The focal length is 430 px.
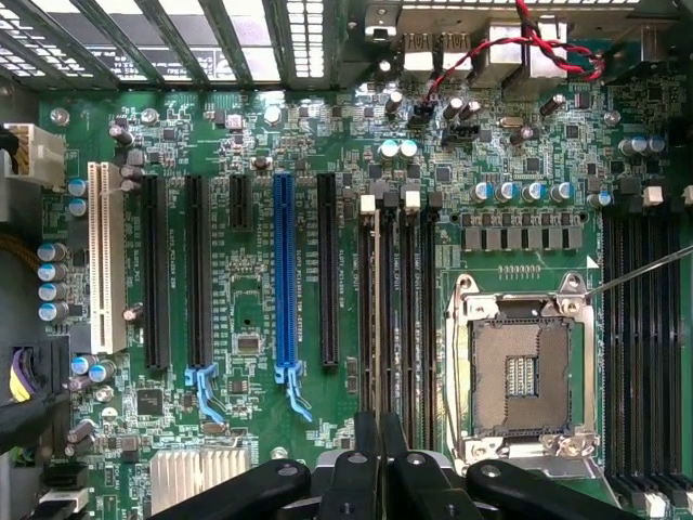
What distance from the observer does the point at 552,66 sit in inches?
7.26

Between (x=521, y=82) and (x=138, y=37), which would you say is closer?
(x=138, y=37)

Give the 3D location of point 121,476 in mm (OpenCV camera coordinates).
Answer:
(-109, 102, 205)

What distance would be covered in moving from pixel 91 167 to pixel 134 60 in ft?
0.167

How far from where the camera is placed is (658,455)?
21.5 cm

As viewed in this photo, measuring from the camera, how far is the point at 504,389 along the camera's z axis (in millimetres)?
213

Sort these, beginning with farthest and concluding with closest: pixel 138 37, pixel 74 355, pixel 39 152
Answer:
pixel 74 355
pixel 39 152
pixel 138 37

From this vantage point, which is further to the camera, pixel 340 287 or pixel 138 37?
pixel 340 287

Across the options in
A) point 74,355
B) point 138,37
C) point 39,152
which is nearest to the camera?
point 138,37

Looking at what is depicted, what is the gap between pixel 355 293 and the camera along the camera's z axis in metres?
0.210

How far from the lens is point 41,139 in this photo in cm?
18.4

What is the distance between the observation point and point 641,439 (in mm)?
215

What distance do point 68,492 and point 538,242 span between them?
0.840 feet

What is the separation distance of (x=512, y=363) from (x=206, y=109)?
0.645 ft

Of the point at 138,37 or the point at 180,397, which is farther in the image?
the point at 180,397

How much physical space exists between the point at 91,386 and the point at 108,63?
0.489 ft

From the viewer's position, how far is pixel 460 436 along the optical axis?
0.691ft

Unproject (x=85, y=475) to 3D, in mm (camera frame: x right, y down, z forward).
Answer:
(-125, 101, 202)

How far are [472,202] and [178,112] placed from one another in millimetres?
151

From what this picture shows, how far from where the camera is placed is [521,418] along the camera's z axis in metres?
0.213

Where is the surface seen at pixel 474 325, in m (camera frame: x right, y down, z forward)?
(0.064, 0.030, 0.211)

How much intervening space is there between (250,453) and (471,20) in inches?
8.82

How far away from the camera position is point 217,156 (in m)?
0.207
